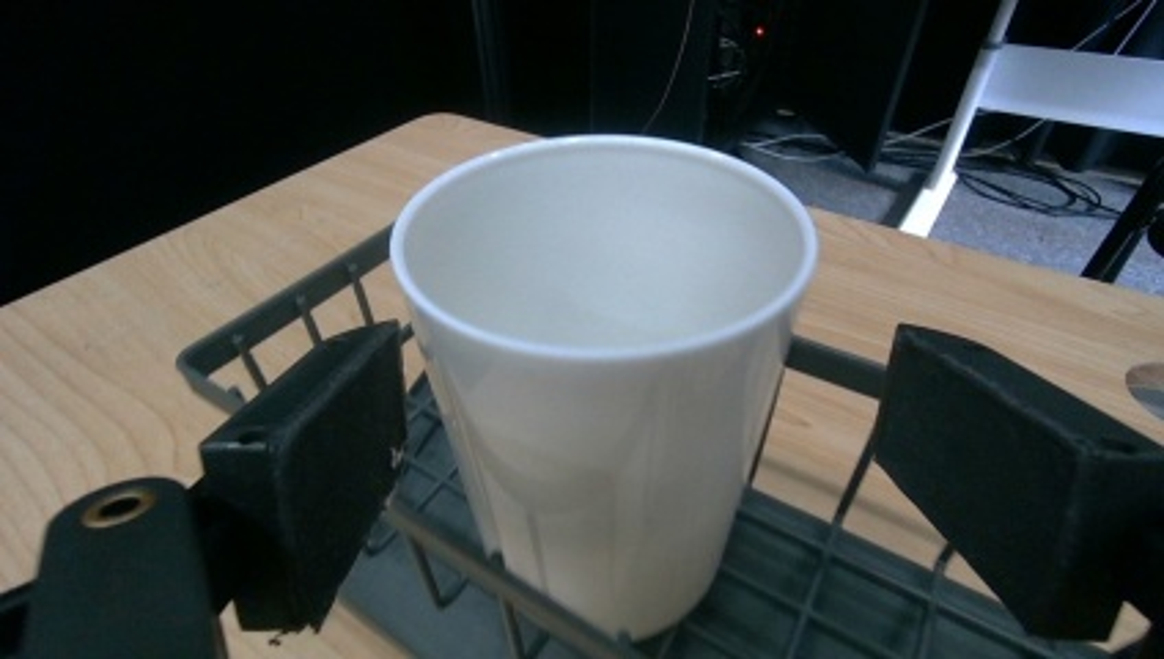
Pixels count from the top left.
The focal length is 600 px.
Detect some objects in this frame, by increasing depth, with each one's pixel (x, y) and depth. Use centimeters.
1. white cup: [602, 325], 15.2 cm
2. dark gray wire basket: [789, 580], 17.0 cm
3. white metal stand: [1088, 89], 132.4 cm

